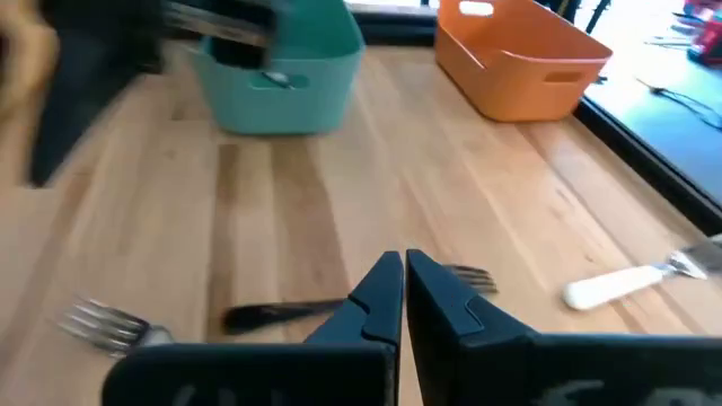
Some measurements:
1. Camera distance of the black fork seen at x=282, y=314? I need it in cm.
roughly 21.9 cm
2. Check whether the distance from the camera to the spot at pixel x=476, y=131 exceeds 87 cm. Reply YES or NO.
NO
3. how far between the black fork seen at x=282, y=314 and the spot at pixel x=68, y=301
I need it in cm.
roughly 12.2 cm
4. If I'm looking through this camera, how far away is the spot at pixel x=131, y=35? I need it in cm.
roughly 15.6 cm
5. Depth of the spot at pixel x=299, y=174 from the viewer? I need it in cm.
roughly 30.9 cm
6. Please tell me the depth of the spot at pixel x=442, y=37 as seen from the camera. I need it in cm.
roughly 46.5 cm
